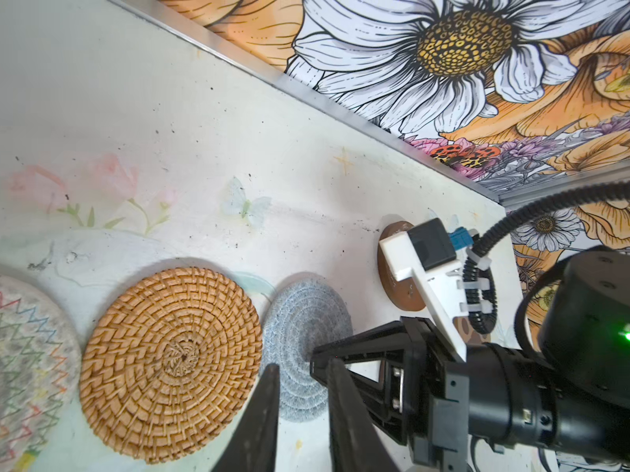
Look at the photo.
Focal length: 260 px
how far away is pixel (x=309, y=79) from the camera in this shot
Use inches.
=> 12.8
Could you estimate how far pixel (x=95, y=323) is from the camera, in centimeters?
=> 15.2
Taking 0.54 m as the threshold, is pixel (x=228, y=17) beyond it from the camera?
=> No
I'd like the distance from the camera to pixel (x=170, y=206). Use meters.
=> 0.189
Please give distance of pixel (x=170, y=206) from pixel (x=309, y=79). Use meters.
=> 0.233
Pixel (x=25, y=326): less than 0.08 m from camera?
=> No
